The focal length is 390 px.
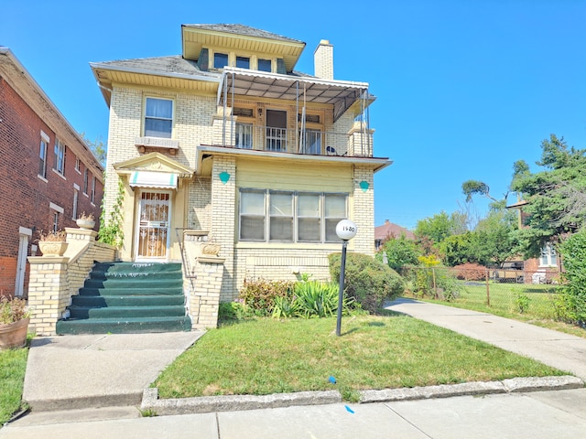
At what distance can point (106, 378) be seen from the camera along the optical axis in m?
4.92

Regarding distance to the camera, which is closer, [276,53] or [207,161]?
[207,161]

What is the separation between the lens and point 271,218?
11398 mm

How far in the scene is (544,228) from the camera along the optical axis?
18.6 metres

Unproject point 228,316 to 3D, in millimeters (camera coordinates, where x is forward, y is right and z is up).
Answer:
(9383, -1570, -2372)

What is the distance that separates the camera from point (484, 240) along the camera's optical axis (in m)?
33.5

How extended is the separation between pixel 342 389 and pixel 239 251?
6.62 m

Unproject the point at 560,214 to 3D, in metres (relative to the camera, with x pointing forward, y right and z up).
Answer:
(17.95, 12.46, 0.23)

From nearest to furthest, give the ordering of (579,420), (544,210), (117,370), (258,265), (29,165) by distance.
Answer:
(579,420) < (117,370) < (258,265) < (29,165) < (544,210)

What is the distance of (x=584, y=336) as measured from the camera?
26.6 feet

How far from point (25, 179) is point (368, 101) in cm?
1238

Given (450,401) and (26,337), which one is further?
(26,337)

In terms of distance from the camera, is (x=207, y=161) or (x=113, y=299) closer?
(x=113, y=299)

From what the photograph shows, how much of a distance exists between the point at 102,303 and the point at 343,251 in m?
5.48

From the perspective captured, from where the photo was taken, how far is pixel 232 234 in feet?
35.3

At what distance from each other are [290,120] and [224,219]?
5.47m

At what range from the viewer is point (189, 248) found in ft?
31.5

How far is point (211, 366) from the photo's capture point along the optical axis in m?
5.29

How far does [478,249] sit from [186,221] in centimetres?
2830

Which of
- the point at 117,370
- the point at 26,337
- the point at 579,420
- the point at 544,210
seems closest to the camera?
the point at 579,420

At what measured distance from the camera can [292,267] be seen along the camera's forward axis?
11.1m

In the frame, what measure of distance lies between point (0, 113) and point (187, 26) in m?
6.69

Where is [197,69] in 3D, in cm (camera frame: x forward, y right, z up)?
(1434, -356, 560)
